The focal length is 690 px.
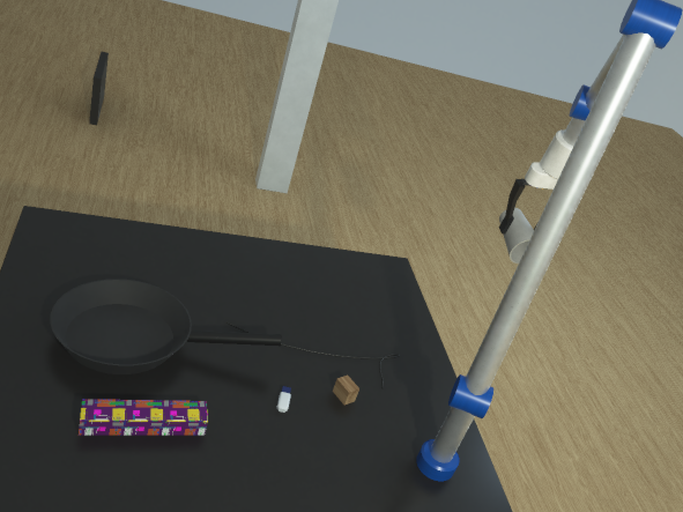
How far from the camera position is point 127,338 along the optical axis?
4.313 feet

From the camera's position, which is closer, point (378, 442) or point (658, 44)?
point (658, 44)

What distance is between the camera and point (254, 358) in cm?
136.3

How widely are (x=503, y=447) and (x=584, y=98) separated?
4.817 ft

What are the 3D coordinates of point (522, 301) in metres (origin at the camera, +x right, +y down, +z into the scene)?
(0.283, 0.070, 1.056)

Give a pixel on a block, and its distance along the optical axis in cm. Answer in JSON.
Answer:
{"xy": [346, 390], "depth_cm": 130.9}

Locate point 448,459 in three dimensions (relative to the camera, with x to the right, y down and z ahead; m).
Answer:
(0.192, 0.363, 1.215)

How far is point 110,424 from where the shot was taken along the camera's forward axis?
1.117 meters

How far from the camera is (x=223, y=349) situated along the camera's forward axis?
4.467ft

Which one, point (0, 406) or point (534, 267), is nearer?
point (534, 267)

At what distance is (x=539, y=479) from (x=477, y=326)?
0.763 meters

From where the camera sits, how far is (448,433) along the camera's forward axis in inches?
46.52

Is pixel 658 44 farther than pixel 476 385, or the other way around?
pixel 476 385

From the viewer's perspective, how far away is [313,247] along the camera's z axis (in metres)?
1.751

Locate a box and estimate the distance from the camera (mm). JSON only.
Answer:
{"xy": [142, 417], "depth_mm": 1131}

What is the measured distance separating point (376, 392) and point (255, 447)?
0.291m

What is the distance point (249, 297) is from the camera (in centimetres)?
151.6

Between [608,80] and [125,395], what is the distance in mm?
921

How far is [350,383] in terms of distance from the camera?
1.326 metres
